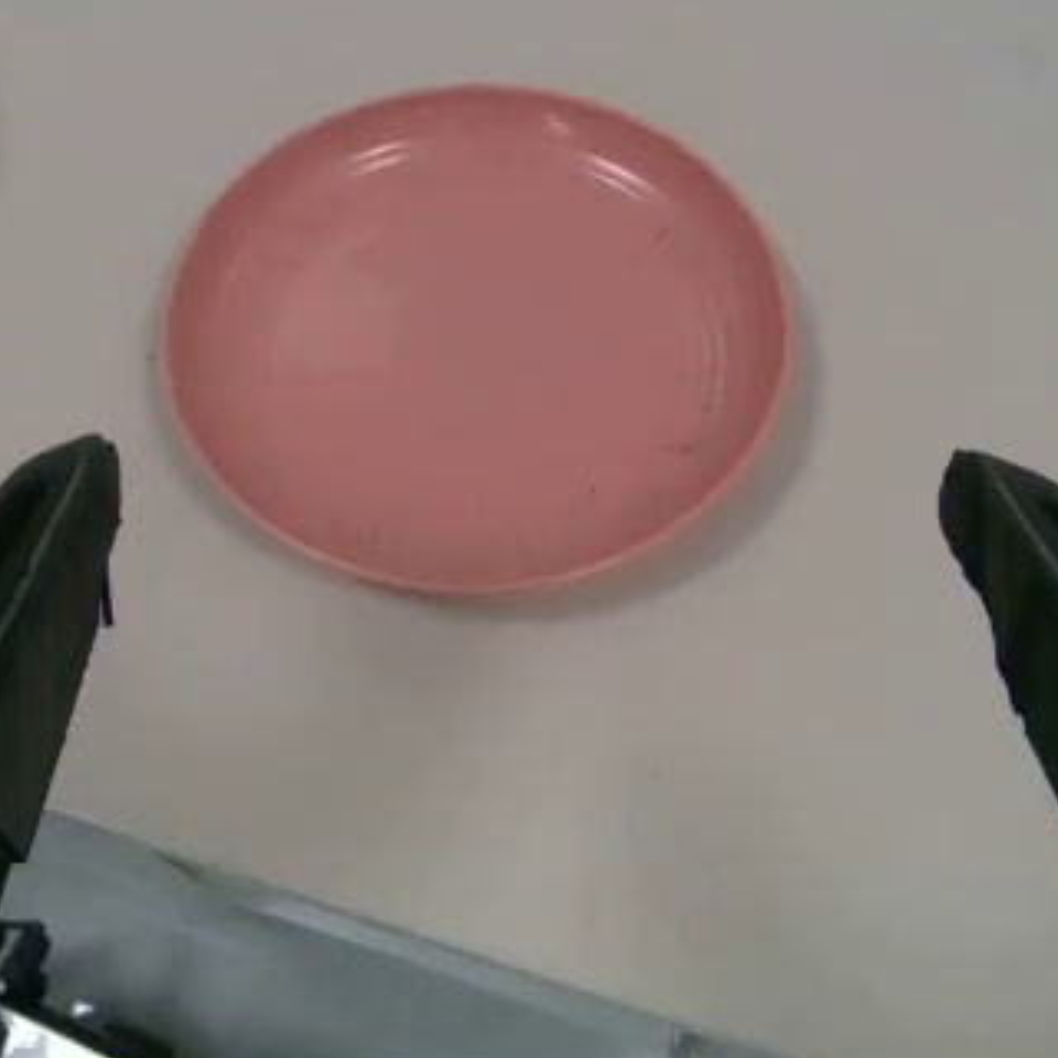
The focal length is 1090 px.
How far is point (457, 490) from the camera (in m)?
0.321
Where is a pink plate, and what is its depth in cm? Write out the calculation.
Location: (477, 332)
Endpoints: (160, 340), (785, 340)
Span in the image = 785 - 160 = 625 px
Physical span: about 18.4 cm
Depth = focal length * physical span / span in the image = 1090 * 18.4 / 625 = 32.1 cm
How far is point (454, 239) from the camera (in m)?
0.359
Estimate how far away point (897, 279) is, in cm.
36.7
